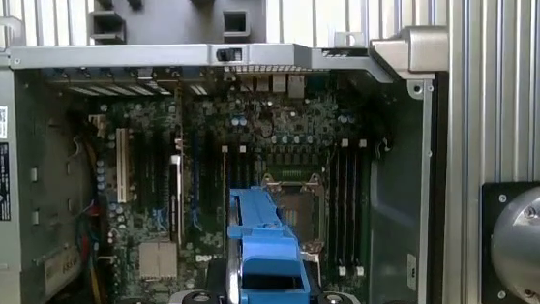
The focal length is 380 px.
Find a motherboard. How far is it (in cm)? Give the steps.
Position in the image: (321, 187)
Opposite edges: (97, 194), (368, 185)
Size in pixels = √((368 - 97)² + (194 - 185)²) = 271 px
Real size ≈ 31.9 cm
Depth = focal length × real size / size in pixels = 380 × 31.9 / 271 = 44.7 cm
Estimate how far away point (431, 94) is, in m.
0.292
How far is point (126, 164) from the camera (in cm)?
44.3
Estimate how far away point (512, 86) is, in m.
0.455
